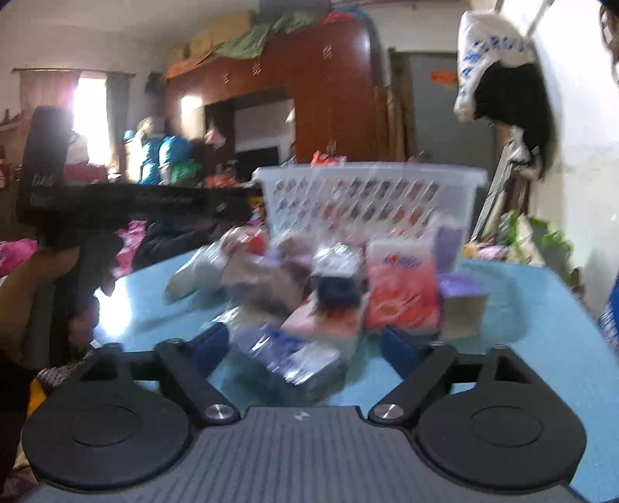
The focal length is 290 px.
Input: Can you see the pink pack?
Output: yes
Input: I'm trying to figure out how much farther back pixel (245,45) is than the red-and-white pack at pixel (402,293). Any idea?
Output: about 2.163 metres
Input: Can you see a dark blue box?
Output: yes
Input: Checking: how far is pixel (100,213) from pixel (421,178)?
Output: about 0.253 metres
Input: Give the pixel coordinates of the basket.
Output: (368,174)
Input: Pick the farther one: pixel (434,38) or pixel (337,179).
Output: pixel (434,38)
